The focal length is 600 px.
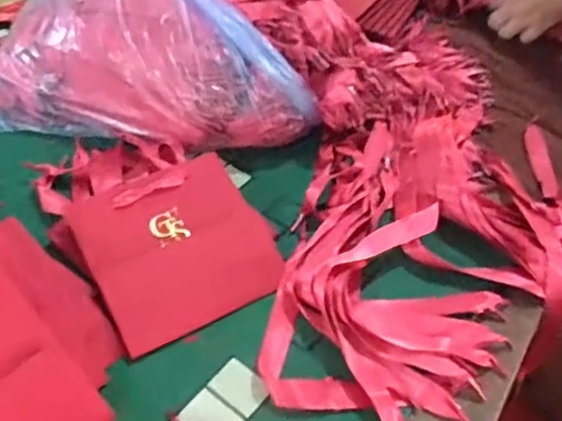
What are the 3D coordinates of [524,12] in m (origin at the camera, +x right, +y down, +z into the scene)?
(0.292, -0.238, 0.715)

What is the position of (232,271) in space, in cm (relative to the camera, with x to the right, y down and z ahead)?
(-4.0, 5.0, 49.0)

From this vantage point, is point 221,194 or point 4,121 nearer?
point 221,194

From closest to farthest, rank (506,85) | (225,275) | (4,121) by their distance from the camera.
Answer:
(225,275), (4,121), (506,85)

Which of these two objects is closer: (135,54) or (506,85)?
(135,54)

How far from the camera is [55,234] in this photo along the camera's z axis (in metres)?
0.494

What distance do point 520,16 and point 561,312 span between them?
40.1cm

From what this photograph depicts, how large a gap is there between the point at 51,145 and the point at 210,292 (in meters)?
0.247

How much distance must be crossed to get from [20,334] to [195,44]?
0.980ft

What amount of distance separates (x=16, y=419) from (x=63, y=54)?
13.05 inches

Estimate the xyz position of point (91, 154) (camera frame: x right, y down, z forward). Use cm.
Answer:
(-17.9, -5.3, 56.2)

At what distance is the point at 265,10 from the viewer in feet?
1.829

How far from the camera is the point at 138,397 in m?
0.428

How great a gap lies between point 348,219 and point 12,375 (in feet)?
0.926

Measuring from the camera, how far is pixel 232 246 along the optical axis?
0.500 meters

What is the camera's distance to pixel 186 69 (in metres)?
0.542

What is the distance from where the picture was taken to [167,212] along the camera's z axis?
1.651 ft

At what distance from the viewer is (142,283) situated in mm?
471

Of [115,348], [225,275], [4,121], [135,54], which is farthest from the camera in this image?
[4,121]

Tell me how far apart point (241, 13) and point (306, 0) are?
2.71 inches

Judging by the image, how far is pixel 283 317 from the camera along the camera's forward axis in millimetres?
462

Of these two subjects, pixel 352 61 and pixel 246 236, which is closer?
pixel 246 236

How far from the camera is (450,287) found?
0.494 meters
